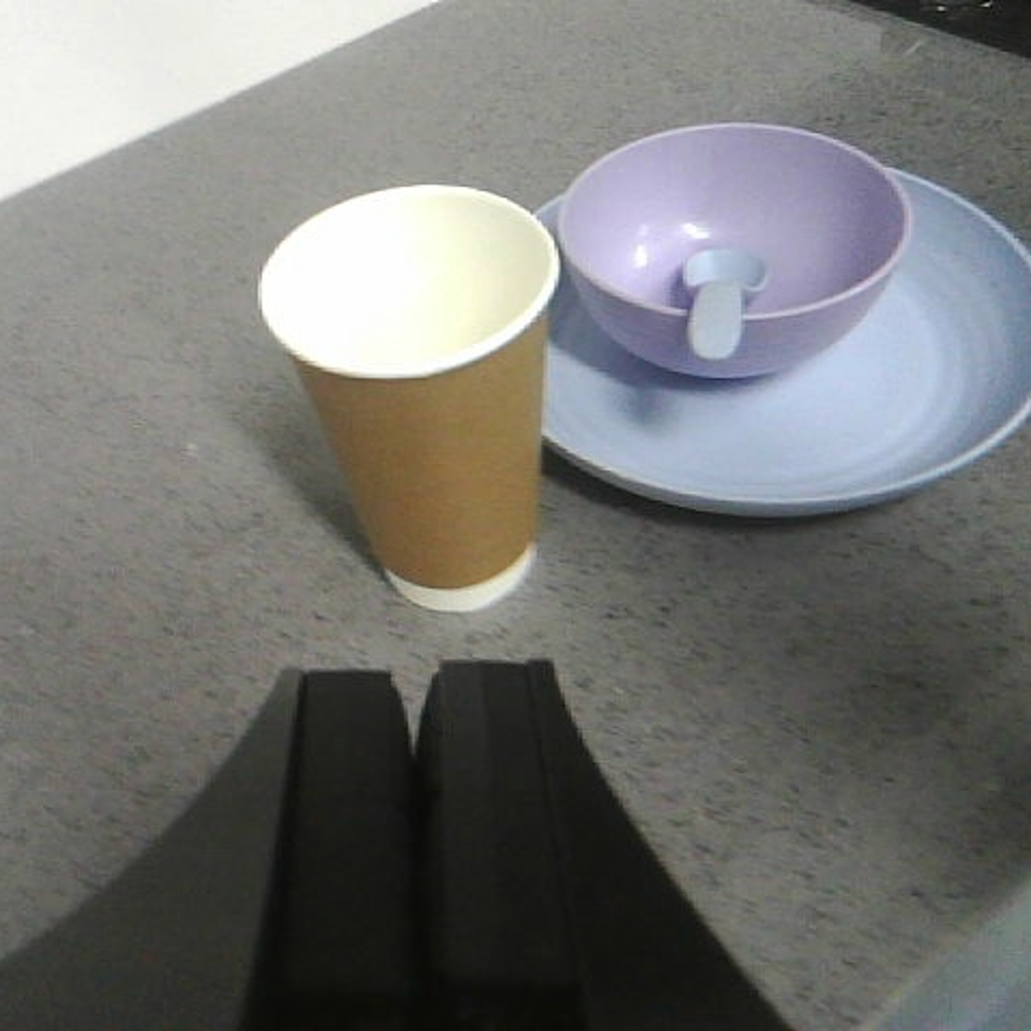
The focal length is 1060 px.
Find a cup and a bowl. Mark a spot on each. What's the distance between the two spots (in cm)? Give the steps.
Cup: pixel (407, 295), depth ≈ 36.2 cm
Bowl: pixel (789, 194), depth ≈ 47.0 cm
Gap across the image ≈ 18.0 cm
Depth gap = 47.0 − 36.2 = 10.8 cm
Distance = √(gap across the image² + depth gap²) = √(18.0² + 10.8²) = 21.0 cm
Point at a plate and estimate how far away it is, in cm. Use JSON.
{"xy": [950, 359], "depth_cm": 42.7}
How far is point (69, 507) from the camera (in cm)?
45.3
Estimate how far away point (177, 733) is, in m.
0.370
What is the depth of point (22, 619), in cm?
41.5
